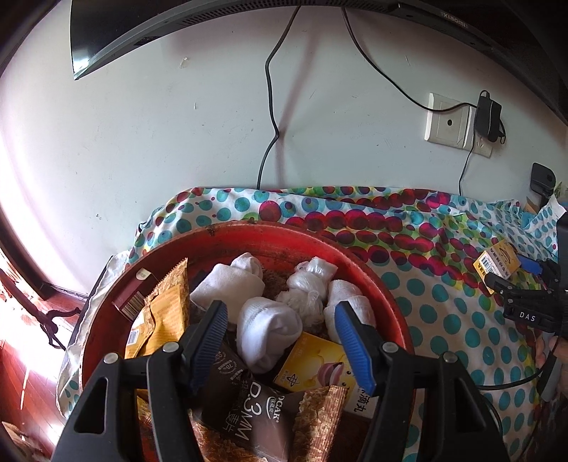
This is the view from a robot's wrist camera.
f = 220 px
Out of point <161, 314> and point <287, 129>, the one further from the camera is point <287, 129>.
As the crow flies, point <178, 267> to point <287, 129> is 246mm.
Point <367, 350> lies at roughly 73mm from the camera.
The segment joining point <115, 290> and point <240, 68> has a length of 338mm.
The distance between the lens and point <240, 68> is 228mm.
